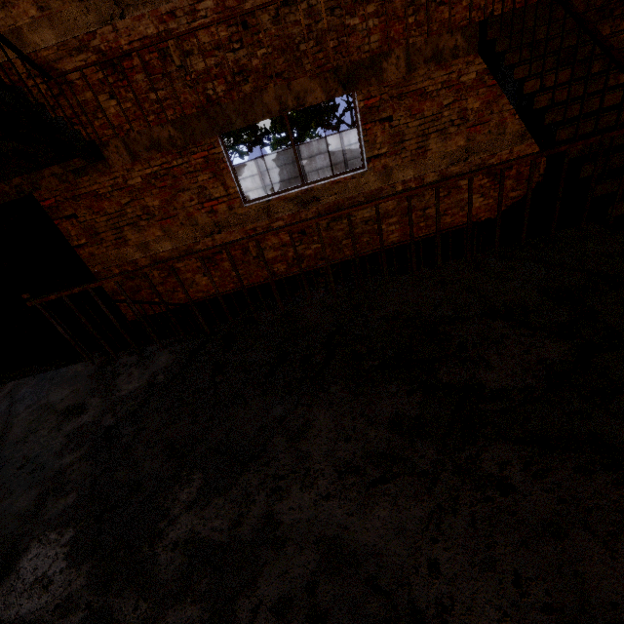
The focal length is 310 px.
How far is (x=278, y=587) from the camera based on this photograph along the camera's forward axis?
1347 mm

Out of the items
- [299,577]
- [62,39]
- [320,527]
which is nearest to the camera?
[299,577]

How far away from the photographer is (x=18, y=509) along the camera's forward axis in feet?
6.59

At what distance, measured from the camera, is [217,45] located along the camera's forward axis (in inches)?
197

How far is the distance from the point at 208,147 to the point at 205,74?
42.9 inches

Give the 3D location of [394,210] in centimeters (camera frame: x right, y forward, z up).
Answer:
(179, 678, 221)

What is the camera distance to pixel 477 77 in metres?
5.58

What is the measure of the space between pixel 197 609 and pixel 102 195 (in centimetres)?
688

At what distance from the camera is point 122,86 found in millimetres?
5164

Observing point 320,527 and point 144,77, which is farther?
point 144,77

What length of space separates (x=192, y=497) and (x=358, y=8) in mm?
6783

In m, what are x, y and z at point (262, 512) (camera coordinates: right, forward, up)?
(-0.25, 1.61, -1.03)

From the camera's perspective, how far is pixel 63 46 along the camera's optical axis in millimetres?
4828

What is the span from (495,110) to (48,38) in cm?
760

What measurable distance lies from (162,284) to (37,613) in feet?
21.2

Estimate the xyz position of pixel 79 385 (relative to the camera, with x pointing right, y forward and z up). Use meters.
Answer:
(-2.20, 2.95, -0.70)

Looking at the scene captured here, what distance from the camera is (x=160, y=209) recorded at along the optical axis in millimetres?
6297

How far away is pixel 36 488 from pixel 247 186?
21.7 metres

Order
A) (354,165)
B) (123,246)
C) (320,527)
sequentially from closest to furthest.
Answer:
(320,527), (123,246), (354,165)

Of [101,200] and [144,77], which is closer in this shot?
[144,77]

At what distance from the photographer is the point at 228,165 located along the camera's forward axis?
6.00 m

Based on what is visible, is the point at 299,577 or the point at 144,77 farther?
the point at 144,77

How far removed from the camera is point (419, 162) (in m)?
6.29
